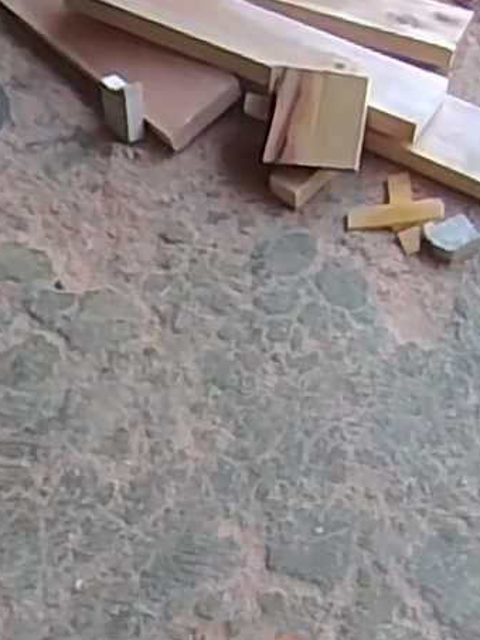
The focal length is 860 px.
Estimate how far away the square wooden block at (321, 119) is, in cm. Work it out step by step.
Edge pixels: (269, 119), (366, 119)
Actual size ≈ 11.0 cm
Apparent size = 366 - 269 = 97 px
Distance = focal length × actual size / apparent size = 860 × 11.0 / 97 = 97.5 cm
